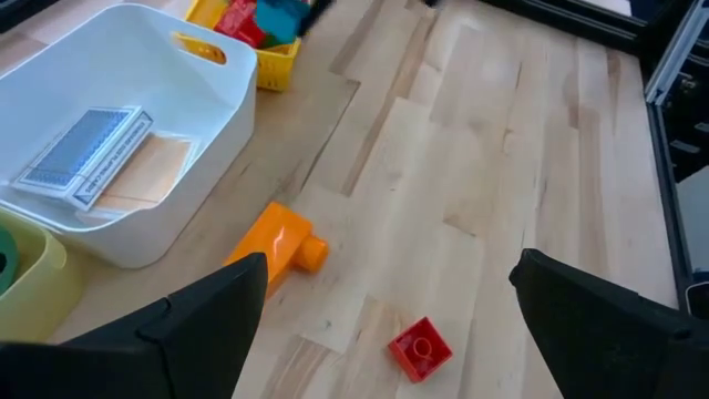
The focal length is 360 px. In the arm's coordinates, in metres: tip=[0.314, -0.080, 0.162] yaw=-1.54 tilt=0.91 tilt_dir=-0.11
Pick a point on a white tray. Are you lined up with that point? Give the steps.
White tray: pixel (116, 64)
Where the gripper would land if lowered straight down: (331, 356)
Gap right in the picture: about -0.206 m
Gap up in the picture: about 0.233 m
Picture right, in the arm's axes = (cos(yaw), sin(yaw)) = (cos(-1.54), sin(-1.54)) = (0.031, -1.000)
Picture up, in the arm's axes = (-sin(yaw), cos(yaw)) = (1.000, 0.031)
Move = gap right * picture right + gap up * picture up = -0.206 * (0.031, -1.000) + 0.233 * (1.000, 0.031) = (0.227, 0.213) m
New position = tip + move = (0.314, -0.080) + (0.227, 0.213) = (0.541, 0.133) m
Distance to move = sqrt(0.227^2 + 0.213^2) = 0.311 m
Lined up (within 0.02 m)? 0.311 >= 0.02, so no
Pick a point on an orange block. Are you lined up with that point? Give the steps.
Orange block: pixel (279, 237)
Where the gripper would land if lowered straight down: (331, 356)
Gap right in the picture: about -0.045 m
Gap up in the picture: about 0.077 m
Picture right, in the arm's axes = (cos(yaw), sin(yaw)) = (cos(-1.54), sin(-1.54)) = (0.031, -1.000)
Picture up, in the arm's axes = (-sin(yaw), cos(yaw)) = (1.000, 0.031)
Move = gap right * picture right + gap up * picture up = -0.045 * (0.031, -1.000) + 0.077 * (1.000, 0.031) = (0.076, 0.047) m
New position = tip + move = (0.314, -0.080) + (0.076, 0.047) = (0.390, -0.033) m
Distance to move = sqrt(0.076^2 + 0.047^2) = 0.089 m
Lined up (within 0.02 m)? 0.089 >= 0.02, so no
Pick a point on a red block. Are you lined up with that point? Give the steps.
Red block: pixel (422, 353)
Where the gripper would land if lowered straight down: (331, 356)
Gap right in the picture: about 0.065 m
Gap up in the picture: about 0.002 m
Picture right, in the arm's axes = (cos(yaw), sin(yaw)) = (cos(-1.54), sin(-1.54)) = (0.031, -1.000)
Picture up, in the arm's axes = (-sin(yaw), cos(yaw)) = (1.000, 0.031)
Move = gap right * picture right + gap up * picture up = 0.065 * (0.031, -1.000) + 0.002 * (1.000, 0.031) = (0.004, -0.065) m
New position = tip + move = (0.314, -0.080) + (0.004, -0.065) = (0.318, -0.145) m
Distance to move = sqrt(0.004^2 + (-0.065)^2) = 0.065 m
Lined up (within 0.02 m)? 0.065 >= 0.02, so no
